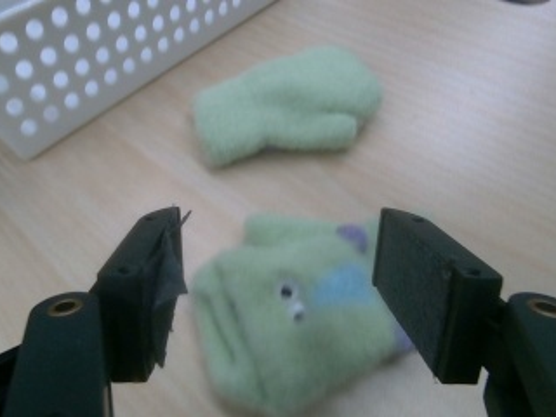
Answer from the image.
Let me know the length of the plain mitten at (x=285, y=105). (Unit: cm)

11.3 cm.

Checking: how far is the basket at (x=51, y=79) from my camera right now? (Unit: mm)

The basket at (x=51, y=79) sits about 213 mm away.

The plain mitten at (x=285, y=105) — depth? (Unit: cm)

I'd say 22.2 cm.

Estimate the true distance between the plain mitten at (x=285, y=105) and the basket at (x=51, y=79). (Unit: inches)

5.3 in or so.

